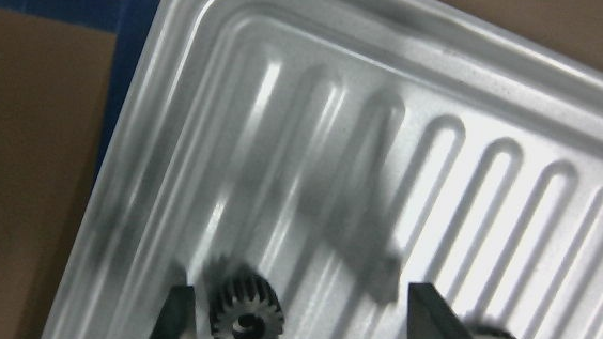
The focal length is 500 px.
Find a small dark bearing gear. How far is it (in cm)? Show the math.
Location: (247, 320)
Opposite edges: (212, 328), (279, 305)
Span in pixels = √((279 - 212)² + (328 - 305)²) = 71 px
Actual span ≈ 2.0 cm
Depth = focal length · actual span / span in pixels = 500 · 2.0 / 71 = 14.1 cm
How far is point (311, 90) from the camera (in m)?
0.144
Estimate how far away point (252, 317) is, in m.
0.146
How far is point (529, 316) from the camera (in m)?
0.162
